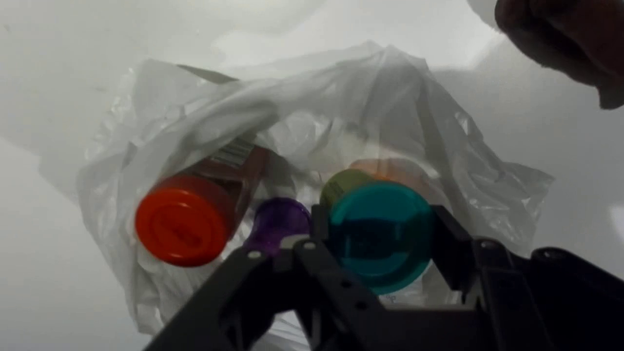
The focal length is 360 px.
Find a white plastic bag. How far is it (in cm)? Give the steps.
Position in the image: (367, 108)
Opposite edges: (82, 212), (475, 126)
Span in the image = √((475 − 82)² + (212 − 126)²) = 402 px
Physical span ≈ 23.0 cm
Depth = focal length × physical span ÷ span in the image = 360 × 23.0 ÷ 402 = 20.6 cm
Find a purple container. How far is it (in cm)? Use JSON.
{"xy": [282, 220], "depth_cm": 25.1}
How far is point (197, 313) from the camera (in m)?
0.09
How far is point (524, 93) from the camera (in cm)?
23.6
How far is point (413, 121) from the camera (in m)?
0.22
